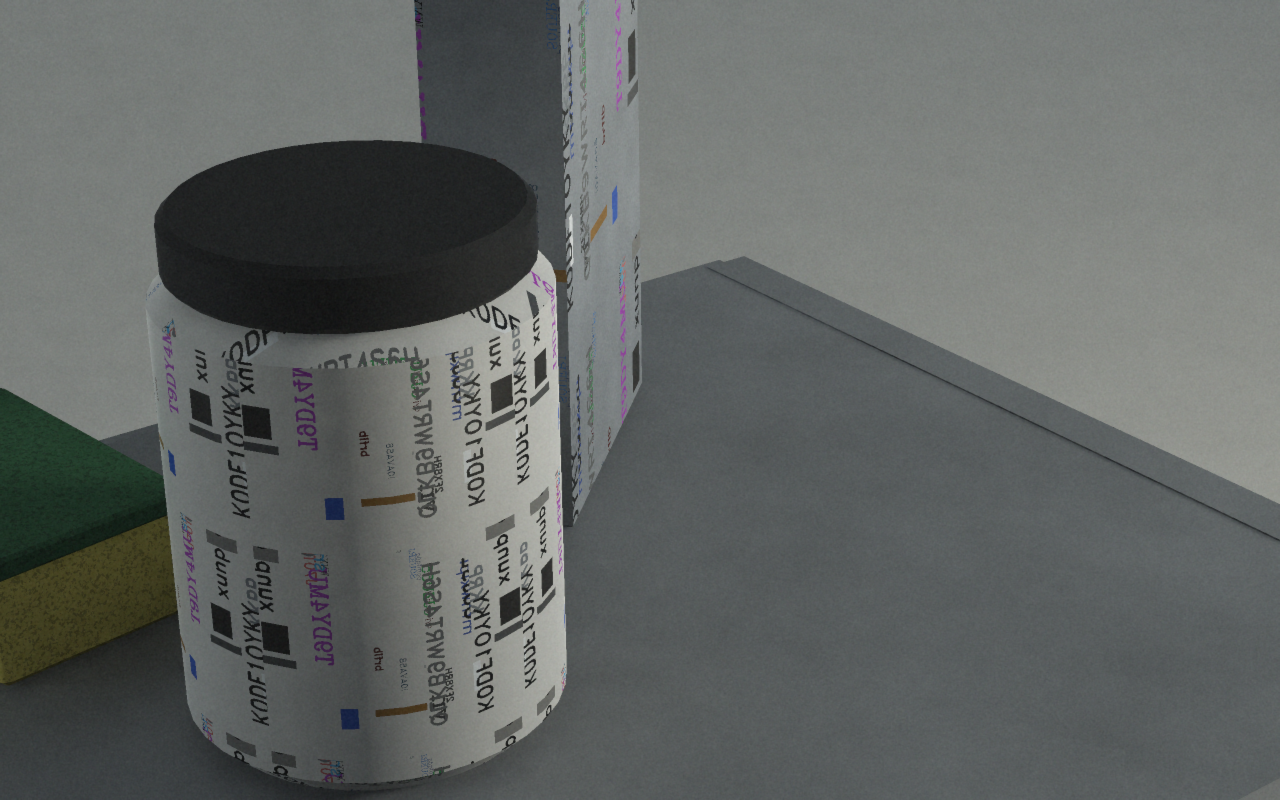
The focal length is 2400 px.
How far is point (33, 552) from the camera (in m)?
0.570
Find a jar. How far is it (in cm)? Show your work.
Position in the image: (361, 459)
Opposite edges: (163, 472), (560, 458)
Span in pixels = √((560 − 163)² + (472 − 458)²) = 397 px
Actual span ≈ 8.7 cm
Distance = focal length × actual span ÷ span in pixels = 2400 × 8.7 ÷ 397 = 52.6 cm
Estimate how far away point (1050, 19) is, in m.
2.155
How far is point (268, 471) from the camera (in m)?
0.499
